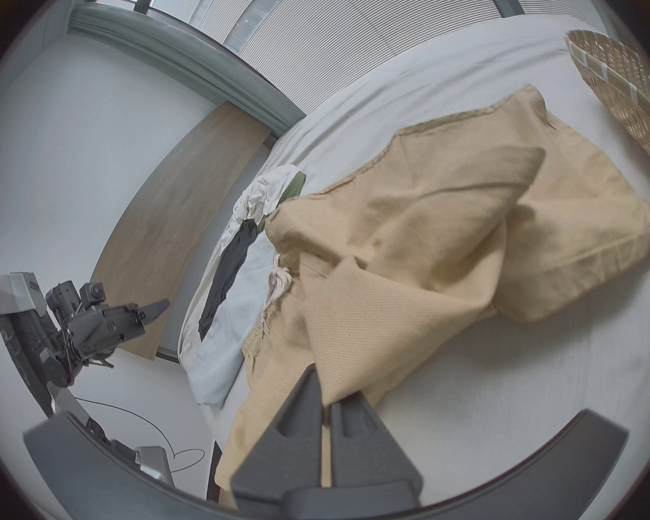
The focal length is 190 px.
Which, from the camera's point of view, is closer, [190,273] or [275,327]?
[275,327]

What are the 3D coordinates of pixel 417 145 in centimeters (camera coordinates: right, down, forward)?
(11.7, -14.4, 20.3)

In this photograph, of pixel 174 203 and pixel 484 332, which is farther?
pixel 174 203

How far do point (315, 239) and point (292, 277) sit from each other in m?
0.091

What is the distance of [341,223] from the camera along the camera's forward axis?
24.3cm

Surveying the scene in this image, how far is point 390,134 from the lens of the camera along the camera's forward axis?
0.907 ft

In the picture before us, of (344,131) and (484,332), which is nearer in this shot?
(484,332)

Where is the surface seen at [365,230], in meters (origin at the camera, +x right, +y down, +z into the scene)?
(0.044, -0.032, 0.202)

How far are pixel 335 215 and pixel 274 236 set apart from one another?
99 millimetres

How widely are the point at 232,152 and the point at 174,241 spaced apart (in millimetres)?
617

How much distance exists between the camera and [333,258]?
0.589 ft

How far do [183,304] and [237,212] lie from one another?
54.4 centimetres

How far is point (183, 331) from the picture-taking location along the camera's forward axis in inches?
24.26

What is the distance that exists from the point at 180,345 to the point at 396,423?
33.00 inches

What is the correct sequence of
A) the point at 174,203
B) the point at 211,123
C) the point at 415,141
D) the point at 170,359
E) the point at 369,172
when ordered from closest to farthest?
the point at 415,141, the point at 369,172, the point at 170,359, the point at 174,203, the point at 211,123

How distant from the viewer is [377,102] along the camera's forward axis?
0.374m

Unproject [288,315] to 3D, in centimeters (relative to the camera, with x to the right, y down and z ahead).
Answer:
(-4.4, 6.7, 22.0)

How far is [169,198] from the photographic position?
2.360ft

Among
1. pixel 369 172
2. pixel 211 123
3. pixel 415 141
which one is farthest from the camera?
pixel 211 123

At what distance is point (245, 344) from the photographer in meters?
0.273

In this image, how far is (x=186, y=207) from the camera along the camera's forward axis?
2.525 feet

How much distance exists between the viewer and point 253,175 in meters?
1.086

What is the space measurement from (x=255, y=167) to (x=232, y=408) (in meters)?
1.243
